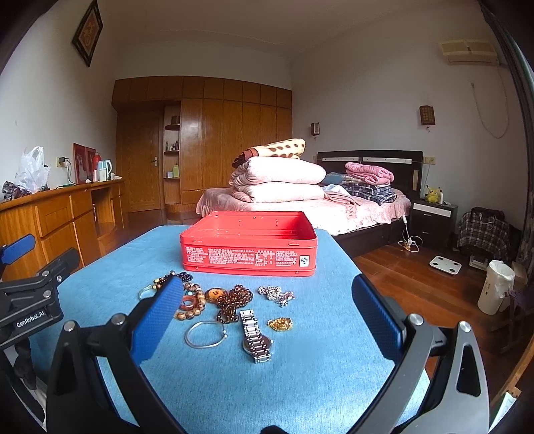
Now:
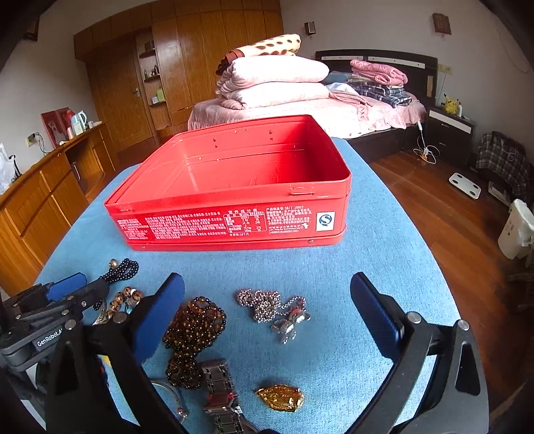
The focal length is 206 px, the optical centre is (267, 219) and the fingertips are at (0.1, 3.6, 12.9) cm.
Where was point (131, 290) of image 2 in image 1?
[191, 284]
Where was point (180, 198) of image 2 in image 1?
[233, 240]
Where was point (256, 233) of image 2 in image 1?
[269, 265]
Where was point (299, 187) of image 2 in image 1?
[292, 241]
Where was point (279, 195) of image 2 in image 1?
[283, 244]
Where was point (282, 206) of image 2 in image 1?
[284, 250]
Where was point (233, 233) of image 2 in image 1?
[257, 264]
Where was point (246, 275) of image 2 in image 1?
[262, 284]
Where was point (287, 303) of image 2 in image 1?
[283, 293]
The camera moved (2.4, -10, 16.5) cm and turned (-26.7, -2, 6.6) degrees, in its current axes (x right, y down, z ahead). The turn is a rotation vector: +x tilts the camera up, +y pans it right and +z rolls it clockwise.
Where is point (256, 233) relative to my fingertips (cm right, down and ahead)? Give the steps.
Match in image 1: (269, 265)
Lens distortion: small
Without the rotation = (269, 265) rotated by (26.7, 2, -6.6) degrees = (276, 166)
Parallax in y = 166 - 233 = -67 px
Pixels from centre = 166 - 219 = -53 px
Depth = (focal length × move down - pixels from centre × move ahead) / parallax = (206 × (-10) - (-53) × 16.5) / (-67) = (-2060 - (-874.5)) / (-67) = -1185.5 / (-67) = 17.7 cm
Right of the camera = (x - centre x) × depth / focal length = (256 - 267) × 17.7 / 206 = -0.9 cm
Down from the camera = (y - centre y) × depth / focal length = (233 - 219) × 17.7 / 206 = 1.2 cm
From the fingertips = (right, down, depth) - fingertips = (-0.9, 1.2, 17.7) - (0.1, 3.6, 12.9) = (-1.0, -2.4, 4.8) cm
Between the fingers? no
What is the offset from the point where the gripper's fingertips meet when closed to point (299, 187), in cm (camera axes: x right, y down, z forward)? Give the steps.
Match in image 1: (292, 241)
Lens distortion: small
Without the rotation = (292, 241) rotated by (26.7, 2, -6.6) degrees = (298, 138)
Parallax in y = 138 - 187 = -49 px
Pixels from centre = 138 - 219 = -81 px
Depth = (focal length × move down - pixels from centre × move ahead) / parallax = (206 × (-10) - (-81) × 16.5) / (-49) = (-2060 - (-1336.5)) / (-49) = -723.5 / (-49) = 14.8 cm
Right of the camera = (x - centre x) × depth / focal length = (299 - 267) × 14.8 / 206 = 2.3 cm
Down from the camera = (y - centre y) × depth / focal length = (187 - 219) × 14.8 / 206 = -2.3 cm
From the fingertips = (right, down, depth) - fingertips = (2.3, -2.3, 14.8) - (0.1, 3.6, 12.9) = (2.2, -5.9, 1.9) cm
Between the fingers? no
